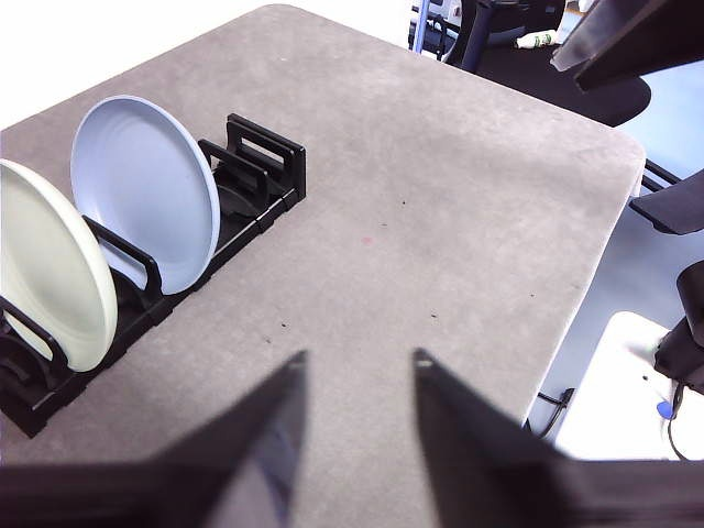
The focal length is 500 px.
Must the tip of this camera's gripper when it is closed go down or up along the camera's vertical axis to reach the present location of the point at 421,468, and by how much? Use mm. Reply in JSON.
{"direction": "down", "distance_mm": 154}

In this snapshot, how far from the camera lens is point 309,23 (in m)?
1.001

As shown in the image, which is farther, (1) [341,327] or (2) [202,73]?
(2) [202,73]

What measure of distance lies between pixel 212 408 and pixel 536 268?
40.3 cm

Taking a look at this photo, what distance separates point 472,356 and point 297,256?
23.3 centimetres

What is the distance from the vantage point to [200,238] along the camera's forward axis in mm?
513

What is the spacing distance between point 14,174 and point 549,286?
544 mm

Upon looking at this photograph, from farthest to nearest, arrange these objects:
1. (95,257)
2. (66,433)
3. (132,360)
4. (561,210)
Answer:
(561,210)
(132,360)
(66,433)
(95,257)

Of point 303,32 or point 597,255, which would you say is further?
point 303,32

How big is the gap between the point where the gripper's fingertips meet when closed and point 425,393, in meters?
0.023

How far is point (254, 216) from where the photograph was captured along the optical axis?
607 mm

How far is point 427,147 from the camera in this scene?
29.91 inches

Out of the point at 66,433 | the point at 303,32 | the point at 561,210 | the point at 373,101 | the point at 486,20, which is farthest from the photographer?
the point at 486,20

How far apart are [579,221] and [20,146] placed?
775 millimetres

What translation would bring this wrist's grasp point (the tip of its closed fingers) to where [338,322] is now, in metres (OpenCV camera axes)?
(-0.024, 0.036, 0.406)

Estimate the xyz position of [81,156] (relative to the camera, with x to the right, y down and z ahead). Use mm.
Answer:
(-289, -112, 521)

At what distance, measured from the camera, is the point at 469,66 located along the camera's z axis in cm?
149.9

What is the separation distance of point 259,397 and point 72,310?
1.421 ft

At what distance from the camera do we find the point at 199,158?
47.0 cm

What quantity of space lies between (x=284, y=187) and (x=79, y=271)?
27.2cm

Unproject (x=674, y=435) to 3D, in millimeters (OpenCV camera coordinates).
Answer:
(302, 164, 480)

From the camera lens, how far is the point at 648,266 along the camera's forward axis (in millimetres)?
1534

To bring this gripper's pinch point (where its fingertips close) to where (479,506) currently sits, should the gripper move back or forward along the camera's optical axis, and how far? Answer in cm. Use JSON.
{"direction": "back", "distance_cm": 5.0}

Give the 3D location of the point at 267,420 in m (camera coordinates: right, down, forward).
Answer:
(-0.017, 0.029, 0.092)

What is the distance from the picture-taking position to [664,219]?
1181 mm

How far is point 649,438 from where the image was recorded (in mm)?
478

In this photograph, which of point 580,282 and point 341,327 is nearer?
point 341,327
